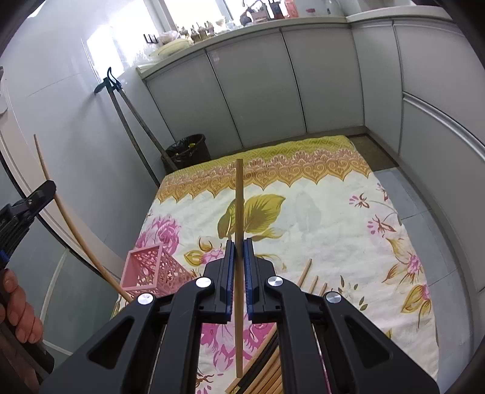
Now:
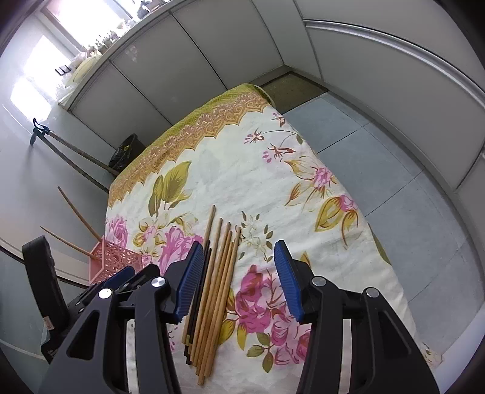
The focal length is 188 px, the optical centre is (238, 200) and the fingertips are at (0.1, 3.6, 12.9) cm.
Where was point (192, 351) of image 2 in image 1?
out of view
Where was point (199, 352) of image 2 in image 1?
out of view
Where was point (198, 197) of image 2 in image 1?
[291, 243]
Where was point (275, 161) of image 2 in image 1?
[378, 235]
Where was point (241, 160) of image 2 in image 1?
[345, 221]
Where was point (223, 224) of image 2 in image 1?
[319, 283]
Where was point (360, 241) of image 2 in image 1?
[427, 326]
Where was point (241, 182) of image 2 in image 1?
[343, 244]
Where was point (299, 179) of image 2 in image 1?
[397, 261]
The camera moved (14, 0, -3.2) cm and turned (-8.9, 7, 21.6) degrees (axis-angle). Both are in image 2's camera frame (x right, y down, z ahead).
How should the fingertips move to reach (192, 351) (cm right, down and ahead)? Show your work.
Same point in image 1: out of view, so can't triangulate
Depth by eye ~ 20.5 cm
Right of the camera ~ -6.9 cm
Down from the camera ~ 22.4 cm
From the fingertips = (right, down, depth) - fingertips = (-6.9, 22.4, 20.5) - (0.1, 3.6, 12.9) = (-7.0, 18.8, 7.6) cm
Between the fingers? no
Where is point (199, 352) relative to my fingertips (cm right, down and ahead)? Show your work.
Same point in image 1: out of view, so can't triangulate
Depth by eye ~ 20.1 cm
Right of the camera ~ -5.8 cm
Down from the camera ~ 22.2 cm
From the fingertips = (right, down, depth) - fingertips = (-5.8, 22.2, 20.1) - (0.1, 3.6, 12.9) = (-5.9, 18.6, 7.2) cm
Between the fingers? no
